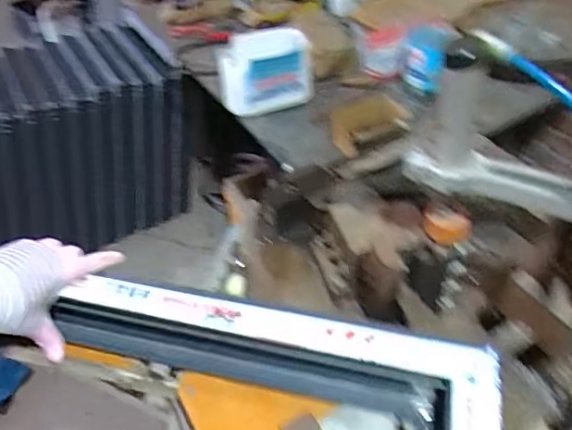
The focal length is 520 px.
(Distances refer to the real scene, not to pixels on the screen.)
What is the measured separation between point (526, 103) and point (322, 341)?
82.0cm

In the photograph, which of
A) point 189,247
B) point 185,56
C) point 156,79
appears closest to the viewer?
point 185,56

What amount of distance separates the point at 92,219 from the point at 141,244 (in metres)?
0.199

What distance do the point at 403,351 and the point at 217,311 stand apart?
0.665ft

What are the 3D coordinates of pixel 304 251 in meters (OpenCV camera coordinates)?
(0.026, 0.049, 0.706)

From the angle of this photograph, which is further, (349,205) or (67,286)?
(349,205)

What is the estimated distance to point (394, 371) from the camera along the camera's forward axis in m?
0.533

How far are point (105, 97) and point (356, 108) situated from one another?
925 millimetres

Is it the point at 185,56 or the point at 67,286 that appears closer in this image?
the point at 67,286

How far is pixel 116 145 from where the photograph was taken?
69.27 inches

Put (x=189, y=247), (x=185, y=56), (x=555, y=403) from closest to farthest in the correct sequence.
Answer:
(x=555, y=403) < (x=185, y=56) < (x=189, y=247)

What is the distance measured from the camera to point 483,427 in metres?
0.475

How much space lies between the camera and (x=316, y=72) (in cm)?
134.8

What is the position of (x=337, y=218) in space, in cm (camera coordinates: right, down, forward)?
(6.5, 0.4, 65.9)

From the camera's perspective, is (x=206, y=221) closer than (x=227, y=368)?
No

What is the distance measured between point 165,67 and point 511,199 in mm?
1460

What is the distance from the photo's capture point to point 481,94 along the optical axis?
1.063 meters

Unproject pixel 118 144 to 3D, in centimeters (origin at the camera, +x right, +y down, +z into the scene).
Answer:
(-56.3, -23.9, 175.9)

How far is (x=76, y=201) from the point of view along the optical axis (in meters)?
1.811

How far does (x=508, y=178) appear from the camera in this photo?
0.484 metres

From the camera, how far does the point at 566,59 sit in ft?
3.856

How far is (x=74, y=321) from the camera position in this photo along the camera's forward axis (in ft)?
2.064

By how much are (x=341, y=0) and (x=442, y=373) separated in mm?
1378
